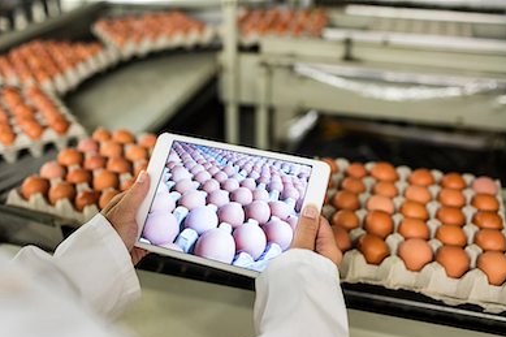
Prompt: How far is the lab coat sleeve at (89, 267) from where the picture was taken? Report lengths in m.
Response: 0.887 metres or so.

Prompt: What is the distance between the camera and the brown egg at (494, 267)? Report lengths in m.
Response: Depth: 0.986 metres.

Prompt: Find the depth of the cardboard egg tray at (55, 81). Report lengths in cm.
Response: The depth is 168.7 centimetres.

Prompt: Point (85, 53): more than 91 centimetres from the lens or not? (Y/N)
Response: Y

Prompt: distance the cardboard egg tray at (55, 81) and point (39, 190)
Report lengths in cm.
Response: Best guess: 58.0 centimetres.

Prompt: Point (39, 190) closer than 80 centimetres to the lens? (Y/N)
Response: N

